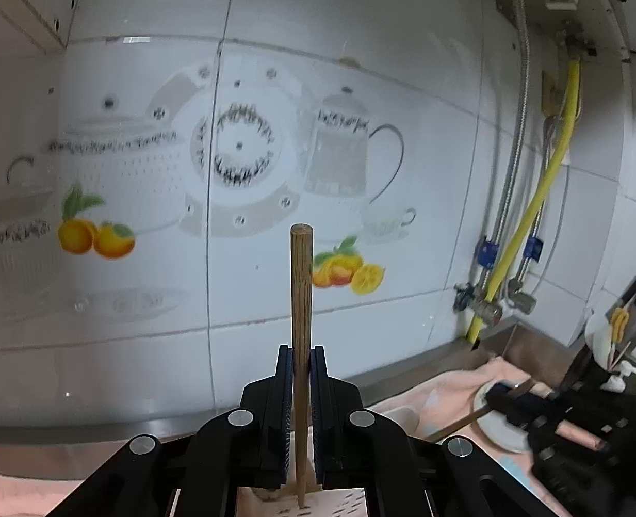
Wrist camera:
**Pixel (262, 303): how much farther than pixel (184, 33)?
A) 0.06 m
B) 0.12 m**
B

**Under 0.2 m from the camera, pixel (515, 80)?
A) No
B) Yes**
A

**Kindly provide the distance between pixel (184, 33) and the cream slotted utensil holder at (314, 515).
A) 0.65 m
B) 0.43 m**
B

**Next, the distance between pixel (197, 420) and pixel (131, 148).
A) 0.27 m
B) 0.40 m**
A

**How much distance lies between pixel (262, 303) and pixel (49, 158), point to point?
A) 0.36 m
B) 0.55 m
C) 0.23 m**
C

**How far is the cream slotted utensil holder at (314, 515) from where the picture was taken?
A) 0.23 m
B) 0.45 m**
A

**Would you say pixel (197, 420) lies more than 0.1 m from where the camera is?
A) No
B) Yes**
B

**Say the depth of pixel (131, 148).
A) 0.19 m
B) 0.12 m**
A

